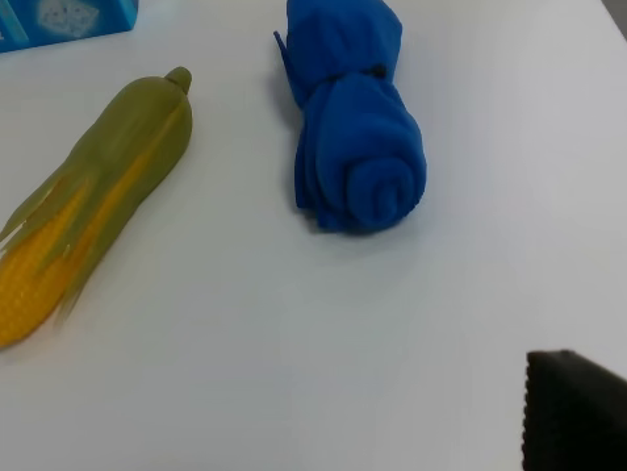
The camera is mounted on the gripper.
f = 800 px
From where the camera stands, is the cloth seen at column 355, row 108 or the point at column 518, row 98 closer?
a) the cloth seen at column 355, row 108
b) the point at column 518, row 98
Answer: a
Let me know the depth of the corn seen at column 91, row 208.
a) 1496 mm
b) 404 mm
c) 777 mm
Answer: b
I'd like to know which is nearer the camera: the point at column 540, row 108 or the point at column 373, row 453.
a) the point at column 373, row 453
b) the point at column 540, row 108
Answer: a
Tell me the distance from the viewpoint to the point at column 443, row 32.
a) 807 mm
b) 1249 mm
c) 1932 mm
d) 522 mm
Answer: d
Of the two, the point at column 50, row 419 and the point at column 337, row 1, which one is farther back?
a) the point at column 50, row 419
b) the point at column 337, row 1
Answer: b
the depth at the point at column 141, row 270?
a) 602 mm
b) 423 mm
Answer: b
